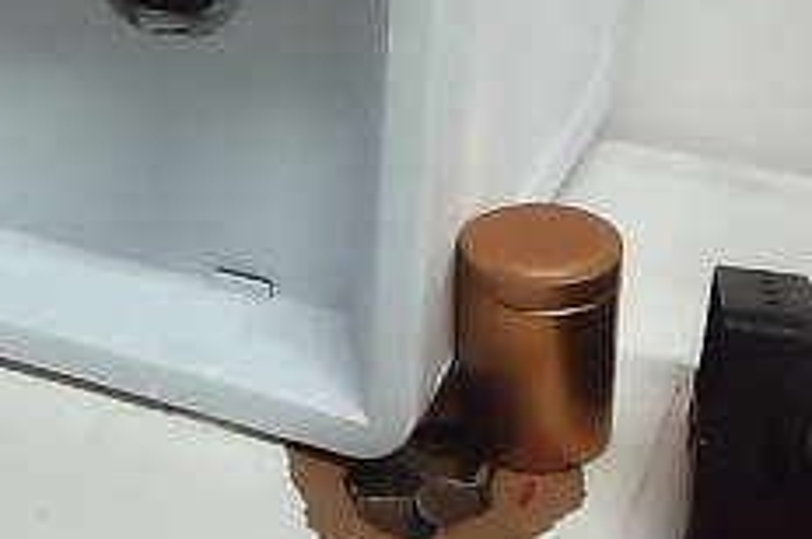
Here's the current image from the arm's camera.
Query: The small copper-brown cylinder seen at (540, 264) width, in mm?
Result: Around 44 mm across.
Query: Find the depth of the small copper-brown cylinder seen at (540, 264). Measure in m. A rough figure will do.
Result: Depth: 0.44 m.
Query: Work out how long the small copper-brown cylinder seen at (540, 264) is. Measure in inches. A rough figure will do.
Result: Looks like 3 in.
